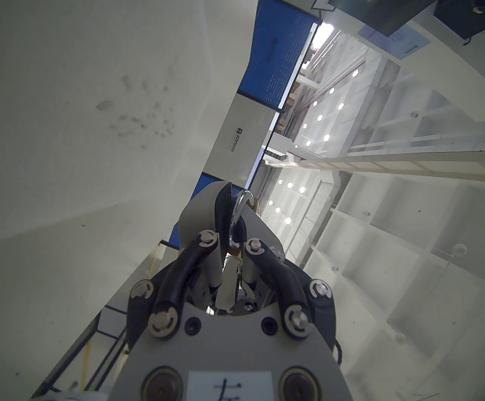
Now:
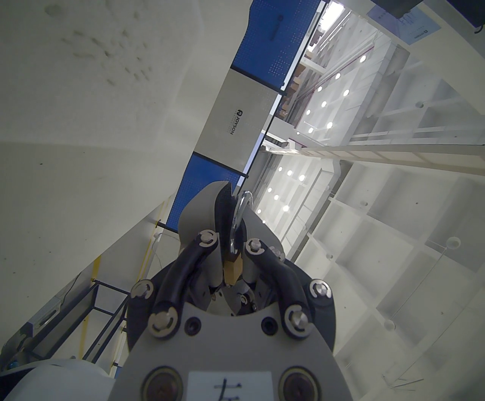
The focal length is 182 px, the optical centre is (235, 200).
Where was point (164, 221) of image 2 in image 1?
[167, 239]
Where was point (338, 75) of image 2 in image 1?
[332, 90]
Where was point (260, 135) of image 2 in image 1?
[261, 150]
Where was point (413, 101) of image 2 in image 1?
[408, 111]
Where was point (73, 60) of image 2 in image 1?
[117, 140]
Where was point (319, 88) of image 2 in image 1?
[315, 102]
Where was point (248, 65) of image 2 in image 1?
[247, 86]
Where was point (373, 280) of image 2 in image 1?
[381, 292]
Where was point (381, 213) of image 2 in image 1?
[384, 222]
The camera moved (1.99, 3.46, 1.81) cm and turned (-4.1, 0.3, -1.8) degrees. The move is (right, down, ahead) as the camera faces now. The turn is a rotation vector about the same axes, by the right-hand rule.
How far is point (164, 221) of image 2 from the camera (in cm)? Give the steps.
In image 1: (167, 239)
Lens distortion: small
Without the rotation = (167, 239) rotated by (4.1, -0.3, 1.8) degrees = (166, 223)
Parallax in x = 166 - 164 = 2 px, too small to triangulate
Depth: about 323.0 cm
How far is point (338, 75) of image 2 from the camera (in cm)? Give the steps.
In image 1: (332, 90)
Lens distortion: too large to triangulate
Depth: about 605.9 cm
